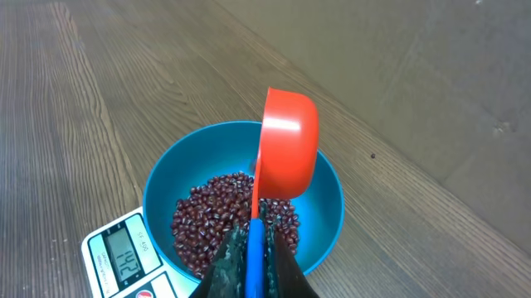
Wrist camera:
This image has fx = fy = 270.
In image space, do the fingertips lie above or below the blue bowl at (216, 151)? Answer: below
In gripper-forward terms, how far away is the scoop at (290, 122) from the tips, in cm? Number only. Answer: 5.1
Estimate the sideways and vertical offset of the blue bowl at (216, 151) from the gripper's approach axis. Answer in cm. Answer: 5.3 to the left, 5.7 down
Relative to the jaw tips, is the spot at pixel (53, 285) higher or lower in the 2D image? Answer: lower
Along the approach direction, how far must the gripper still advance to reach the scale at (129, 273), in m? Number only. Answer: 0.109
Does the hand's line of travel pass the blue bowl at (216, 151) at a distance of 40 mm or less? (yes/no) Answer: no
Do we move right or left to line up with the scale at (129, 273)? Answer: left
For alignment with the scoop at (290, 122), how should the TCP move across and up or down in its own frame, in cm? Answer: 1.3 to the right, 2.8 up
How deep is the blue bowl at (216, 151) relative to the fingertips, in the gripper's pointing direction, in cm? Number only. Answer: 19.7
